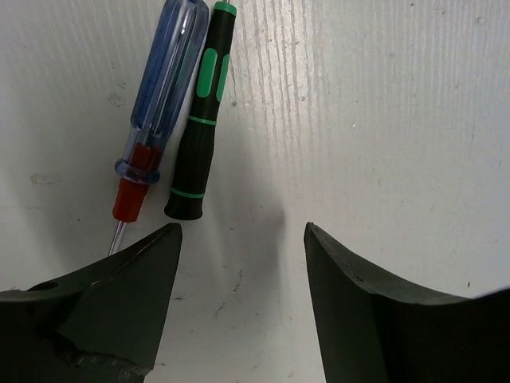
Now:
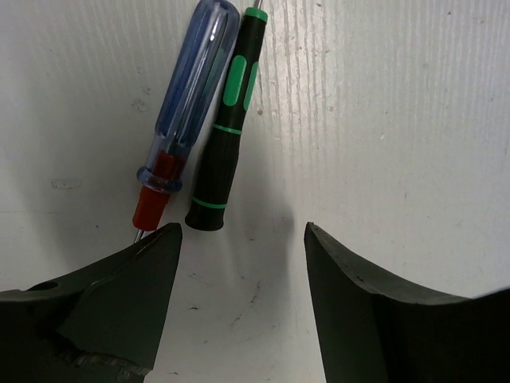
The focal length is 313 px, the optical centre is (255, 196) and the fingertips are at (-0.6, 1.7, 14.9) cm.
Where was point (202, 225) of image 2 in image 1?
[181, 215]
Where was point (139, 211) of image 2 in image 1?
[118, 202]
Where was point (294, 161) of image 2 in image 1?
[270, 150]
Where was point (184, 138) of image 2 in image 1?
[159, 130]
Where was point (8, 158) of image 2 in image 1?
out of view
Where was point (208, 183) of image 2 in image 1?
[185, 173]
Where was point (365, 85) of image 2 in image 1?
[335, 75]
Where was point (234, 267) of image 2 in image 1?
[216, 256]
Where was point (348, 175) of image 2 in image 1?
[323, 163]
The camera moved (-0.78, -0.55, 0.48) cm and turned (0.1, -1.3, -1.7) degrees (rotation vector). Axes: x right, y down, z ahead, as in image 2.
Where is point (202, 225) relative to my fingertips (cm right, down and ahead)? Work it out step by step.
Match in image 1: (181, 215)
Lens distortion: small
Corrected for the turn = (181, 215) rotated by (-0.1, 1.3, 1.7) degrees = (188, 213)
Disparity in x = 188 - 202 = -14 px
Pixels from centre = 188 - 255 = -67 px
Depth = (focal length * move right - pixels from centre * move ahead) / disparity = (313 * (-0.78) - (-67) * 0.48) / (-14) = (-244.14 - (-32.16)) / (-14) = -211.98 / (-14) = 15.1 cm
Right of the camera = (x - centre x) * depth / focal length = (202 - 255) * 15.1 / 313 = -2.6 cm
Down from the camera = (y - centre y) * depth / focal length = (225 - 196) * 15.1 / 313 = 1.4 cm
From the fingertips = (right, down, depth) - fingertips = (-2.6, 1.4, 15.1) - (-0.6, 1.7, 14.9) = (-2.0, -0.3, 0.2) cm
Between the fingers? yes
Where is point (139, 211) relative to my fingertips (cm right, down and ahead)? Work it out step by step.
Match in image 1: (118, 202)
Lens distortion: small
Corrected for the turn = (118, 202) rotated by (-0.1, 1.3, 1.7) degrees = (126, 199)
Disparity in x = 126 - 139 = -13 px
Pixels from centre = 126 - 255 = -129 px
Depth = (focal length * move right - pixels from centre * move ahead) / disparity = (313 * (-0.78) - (-129) * 0.48) / (-13) = (-244.14 - (-61.92)) / (-13) = -182.22 / (-13) = 14.0 cm
Right of the camera = (x - centre x) * depth / focal length = (139 - 255) * 14.0 / 313 = -5.2 cm
Down from the camera = (y - centre y) * depth / focal length = (211 - 196) * 14.0 / 313 = 0.7 cm
From the fingertips = (right, down, depth) - fingertips = (-5.2, 0.7, 14.0) - (-0.6, 1.7, 14.9) = (-4.6, -1.0, -0.9) cm
Between the fingers? maybe
